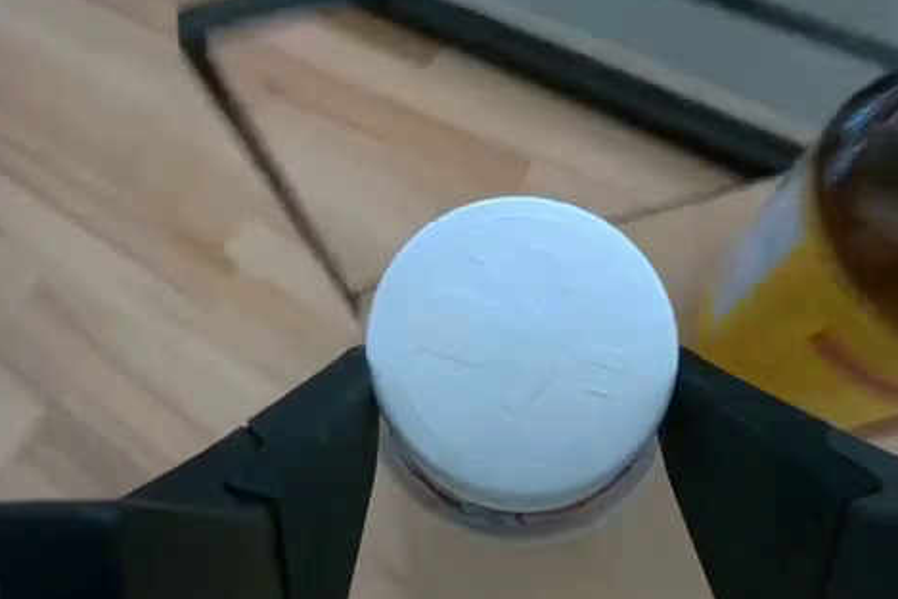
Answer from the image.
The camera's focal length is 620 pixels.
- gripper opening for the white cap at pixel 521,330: 1.9 in
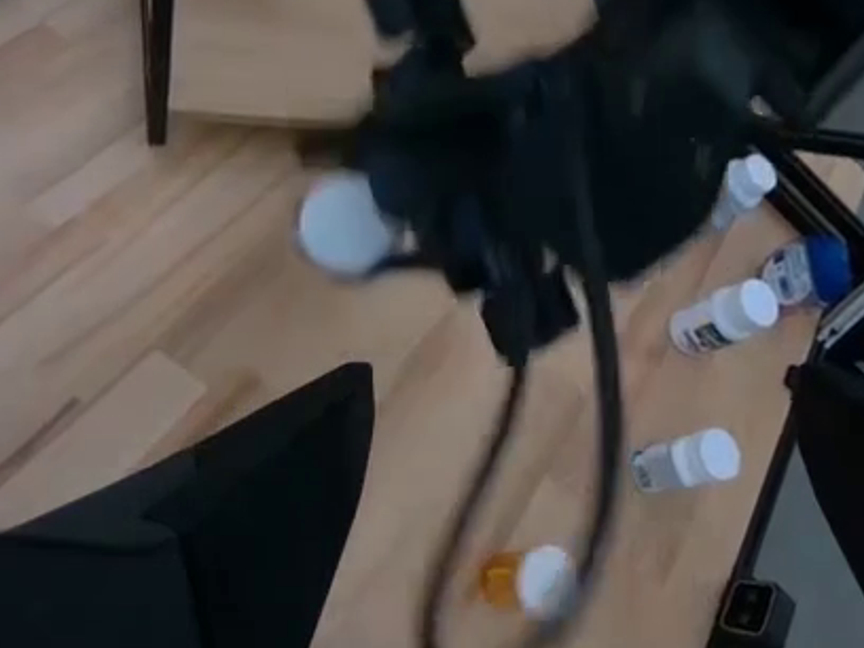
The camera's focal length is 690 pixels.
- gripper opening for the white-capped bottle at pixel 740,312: 1.8 in
